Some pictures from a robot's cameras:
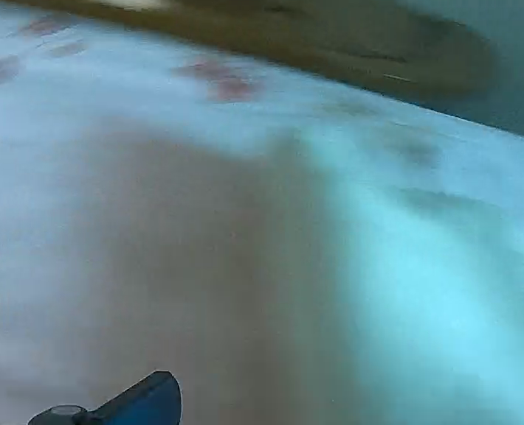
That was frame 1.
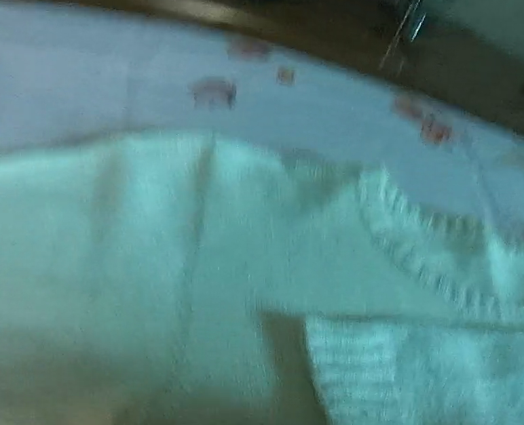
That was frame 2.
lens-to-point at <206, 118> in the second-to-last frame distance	14.0 in.
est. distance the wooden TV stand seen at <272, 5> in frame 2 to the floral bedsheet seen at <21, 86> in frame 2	21.2 in.
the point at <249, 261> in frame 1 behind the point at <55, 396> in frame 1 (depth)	3.5 in.
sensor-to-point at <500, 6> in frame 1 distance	41.5 in.
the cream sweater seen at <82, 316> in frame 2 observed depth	6.7 in.
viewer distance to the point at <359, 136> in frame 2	12.8 in.
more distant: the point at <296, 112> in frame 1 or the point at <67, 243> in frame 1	The point at <296, 112> in frame 1.
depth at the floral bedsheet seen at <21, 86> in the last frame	10.6 in.
